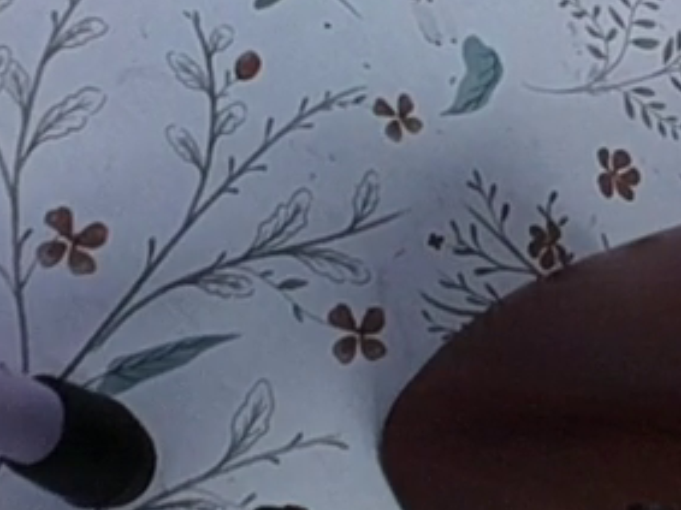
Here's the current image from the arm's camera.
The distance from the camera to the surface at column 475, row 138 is 20.3 cm.
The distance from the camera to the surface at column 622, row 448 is 11.2 cm.
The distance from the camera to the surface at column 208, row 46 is 18.1 cm.
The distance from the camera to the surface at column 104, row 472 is 13.0 cm.
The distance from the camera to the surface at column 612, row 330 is 13.0 cm.
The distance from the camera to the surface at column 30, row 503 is 14.1 cm.
